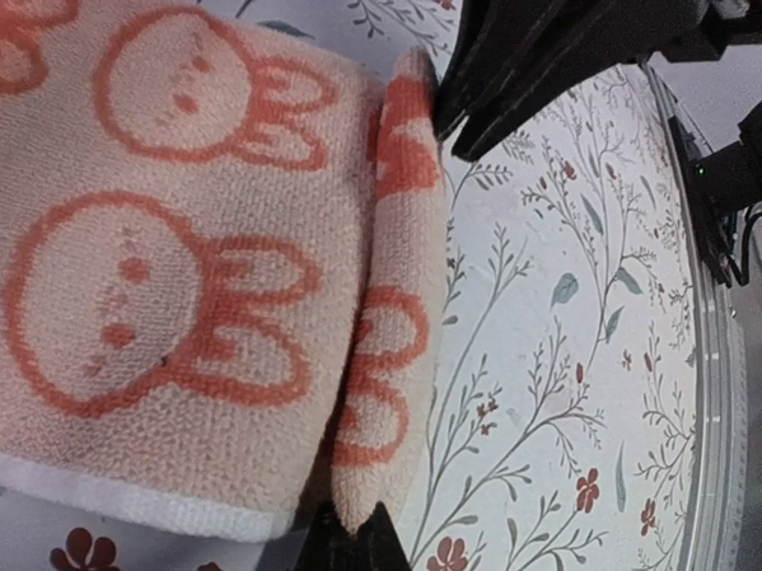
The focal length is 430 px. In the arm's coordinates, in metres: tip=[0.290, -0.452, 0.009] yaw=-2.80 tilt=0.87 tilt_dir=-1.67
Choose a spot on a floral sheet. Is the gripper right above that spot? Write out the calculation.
Floral sheet: at (548, 501)
Going straight down, the gripper lands at: (339, 513)
Error right in the image: about 0.081 m
Error up in the image: about -0.008 m (measured in the arm's xy plane; from this camera angle, the point appears above the landing spot)
Image right, in the arm's axes = (cos(yaw), sin(yaw)) = (cos(-2.80), sin(-2.80)) = (-0.942, -0.335)
Image up, in the arm's axes = (-sin(yaw), cos(yaw)) = (0.335, -0.942)
Move = error right * image right + error up * image up = 0.081 * (-0.942, -0.335) + (-0.008) * (0.335, -0.942) = (-0.079, -0.020) m
New position = tip + move = (0.290, -0.452) + (-0.079, -0.020) = (0.211, -0.472) m
Distance to move = sqrt((-0.079)^2 + (-0.020)^2) = 0.081 m
Lined up (within 0.02 m)? 0.081 >= 0.02, so no
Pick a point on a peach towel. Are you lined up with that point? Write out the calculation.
Peach towel: at (197, 215)
Going straight down, the gripper lands at: (339, 513)
Error right in the image: about -0.041 m
Error up in the image: about 0.066 m
Image right, in the arm's axes = (cos(yaw), sin(yaw)) = (cos(-2.80), sin(-2.80)) = (-0.942, -0.335)
Image up, in the arm's axes = (-sin(yaw), cos(yaw)) = (0.335, -0.942)
Move = error right * image right + error up * image up = -0.041 * (-0.942, -0.335) + 0.066 * (0.335, -0.942) = (0.061, -0.048) m
New position = tip + move = (0.290, -0.452) + (0.061, -0.048) = (0.351, -0.500) m
Distance to move = sqrt(0.061^2 + (-0.048)^2) = 0.078 m
Lined up (within 0.02 m)? 0.078 >= 0.02, so no
